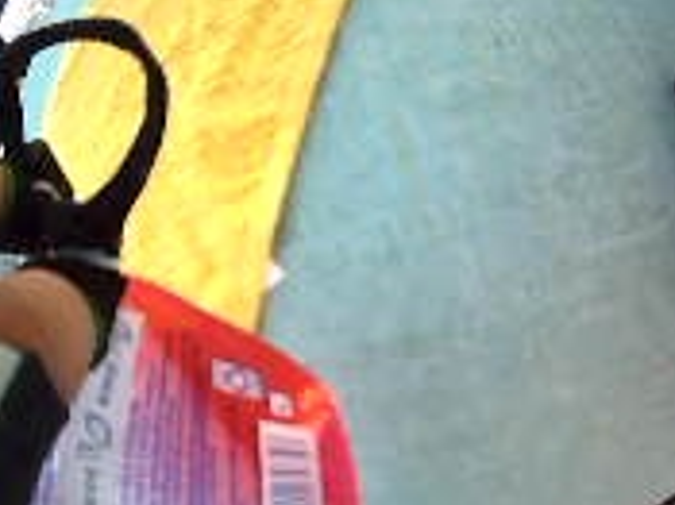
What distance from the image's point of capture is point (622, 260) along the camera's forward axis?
0.320 feet

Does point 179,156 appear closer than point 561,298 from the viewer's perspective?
No

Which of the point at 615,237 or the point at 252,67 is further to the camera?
the point at 252,67

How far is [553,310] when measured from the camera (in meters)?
0.11

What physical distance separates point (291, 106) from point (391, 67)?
0.153 ft

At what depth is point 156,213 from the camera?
0.502 ft

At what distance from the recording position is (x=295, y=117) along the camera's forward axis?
0.13m

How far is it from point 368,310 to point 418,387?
4.3 cm

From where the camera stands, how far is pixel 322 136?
0.13 meters

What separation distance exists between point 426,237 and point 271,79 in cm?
10.0

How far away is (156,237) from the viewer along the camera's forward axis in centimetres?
15.4

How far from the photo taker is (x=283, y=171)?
135 millimetres

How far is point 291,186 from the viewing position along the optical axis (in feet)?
0.45

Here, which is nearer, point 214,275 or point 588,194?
point 588,194

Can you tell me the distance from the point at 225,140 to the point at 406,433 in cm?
16.7

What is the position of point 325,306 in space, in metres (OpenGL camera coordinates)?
(-0.005, -0.024, -0.140)

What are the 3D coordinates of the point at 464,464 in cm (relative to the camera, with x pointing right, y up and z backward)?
(6.5, -10.9, -12.9)

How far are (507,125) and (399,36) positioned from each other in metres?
0.06

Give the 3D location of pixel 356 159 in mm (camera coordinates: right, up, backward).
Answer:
(8, 39, -129)

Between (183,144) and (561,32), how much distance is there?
0.19m

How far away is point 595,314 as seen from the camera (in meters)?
0.10
